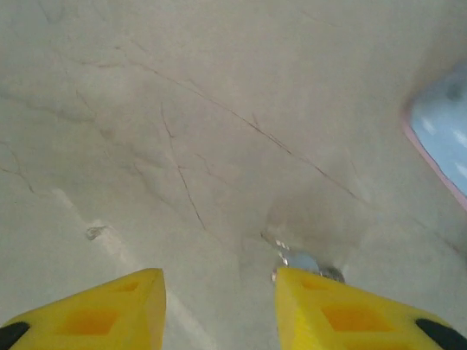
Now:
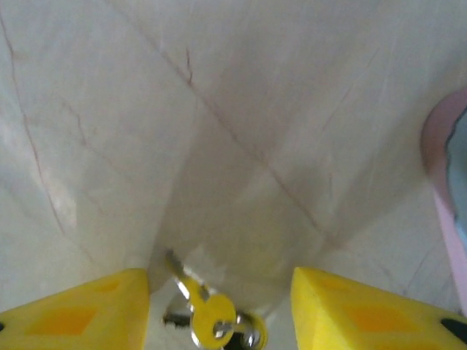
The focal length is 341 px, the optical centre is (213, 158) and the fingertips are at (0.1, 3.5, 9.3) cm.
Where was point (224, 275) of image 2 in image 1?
[302, 241]
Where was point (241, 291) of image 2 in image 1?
[317, 251]
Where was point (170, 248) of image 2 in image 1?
[265, 228]
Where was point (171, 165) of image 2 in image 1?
[257, 175]
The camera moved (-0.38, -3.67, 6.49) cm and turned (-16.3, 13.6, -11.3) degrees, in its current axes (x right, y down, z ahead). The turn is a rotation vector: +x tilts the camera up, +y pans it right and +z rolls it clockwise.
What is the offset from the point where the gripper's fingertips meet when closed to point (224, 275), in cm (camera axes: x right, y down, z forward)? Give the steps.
Match in image 1: (302, 241)
Lens distortion: small
Without the rotation = (302, 241) rotated by (16.3, -13.6, 11.3) degrees = (210, 149)
Parallax in y = 149 - 275 = -126 px
Pixels from centre = 149 - 158 = -9 px
Depth = (focal length × move down - pixels from centre × move ahead) / parallax = (341 × (-3.67) - (-9) × 6.49) / (-126) = (-1251.47 - (-58.41)) / (-126) = -1193.06 / (-126) = 9.5 cm
Right of the camera = (x - centre x) × depth / focal length = (224 - 213) × 9.5 / 341 = 0.3 cm
Down from the camera = (y - centre y) × depth / focal length = (275 - 158) × 9.5 / 341 = 3.3 cm
From the fingertips = (right, down, depth) - fingertips = (0.3, 3.3, 9.5) - (0.1, 3.5, 9.3) = (0.2, -0.2, 0.2) cm
Between the fingers? yes
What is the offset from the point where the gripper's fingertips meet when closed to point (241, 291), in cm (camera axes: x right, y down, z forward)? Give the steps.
Match in image 1: (317, 251)
Lens distortion: small
Without the rotation = (317, 251) rotated by (16.3, -13.6, 11.3) degrees = (221, 160)
Parallax in y = 160 - 291 = -131 px
Pixels from centre = 160 - 158 = 2 px
Depth = (focal length × move down - pixels from centre × move ahead) / parallax = (341 × (-3.67) - 2 × 6.49) / (-131) = (-1251.47 - 12.98) / (-131) = -1264.45 / (-131) = 9.7 cm
Right of the camera = (x - centre x) × depth / focal length = (241 - 213) × 9.7 / 341 = 0.8 cm
Down from the camera = (y - centre y) × depth / focal length = (291 - 158) × 9.7 / 341 = 3.8 cm
From the fingertips = (right, down, depth) - fingertips = (0.8, 3.8, 9.7) - (0.1, 3.5, 9.3) = (0.7, 0.3, 0.4) cm
Between the fingers? yes
